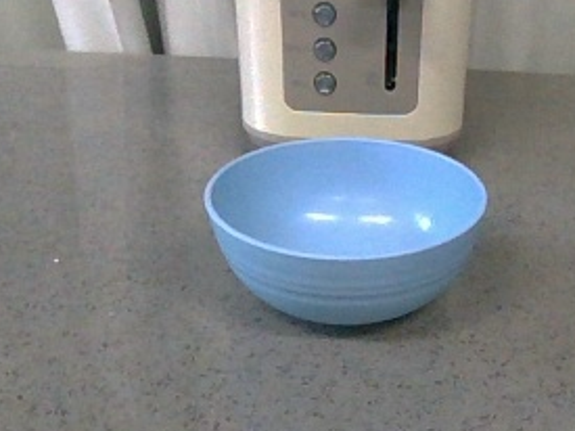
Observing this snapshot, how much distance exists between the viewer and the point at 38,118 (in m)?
0.67

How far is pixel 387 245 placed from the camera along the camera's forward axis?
0.45 meters

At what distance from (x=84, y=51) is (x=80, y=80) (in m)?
0.08

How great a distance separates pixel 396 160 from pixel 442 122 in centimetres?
11.0

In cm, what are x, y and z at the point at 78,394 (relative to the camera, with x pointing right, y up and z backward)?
(-8.7, -7.6, -35.9)

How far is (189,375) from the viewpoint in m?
0.37

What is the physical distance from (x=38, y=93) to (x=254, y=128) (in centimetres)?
24.1

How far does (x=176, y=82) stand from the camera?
29.42 inches

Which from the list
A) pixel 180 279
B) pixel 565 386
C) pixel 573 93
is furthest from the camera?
pixel 573 93

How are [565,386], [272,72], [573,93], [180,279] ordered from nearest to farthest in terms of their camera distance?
[565,386], [180,279], [272,72], [573,93]

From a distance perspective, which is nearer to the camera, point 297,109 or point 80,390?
point 80,390

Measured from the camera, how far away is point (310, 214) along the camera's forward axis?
46.1 centimetres

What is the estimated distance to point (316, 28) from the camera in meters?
0.52

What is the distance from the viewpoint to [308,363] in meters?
0.38

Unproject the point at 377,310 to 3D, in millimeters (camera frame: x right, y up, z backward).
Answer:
(40, -42, -368)

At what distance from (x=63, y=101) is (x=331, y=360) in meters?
0.41

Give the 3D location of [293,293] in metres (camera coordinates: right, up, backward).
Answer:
(0.003, -0.035, -0.367)

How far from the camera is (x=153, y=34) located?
82.7 centimetres

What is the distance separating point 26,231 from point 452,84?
0.27 meters

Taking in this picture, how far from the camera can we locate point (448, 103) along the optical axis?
0.55 meters

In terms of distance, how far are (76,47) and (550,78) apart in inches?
17.29

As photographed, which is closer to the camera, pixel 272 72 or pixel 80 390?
pixel 80 390

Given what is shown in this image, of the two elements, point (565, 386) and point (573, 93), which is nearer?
point (565, 386)
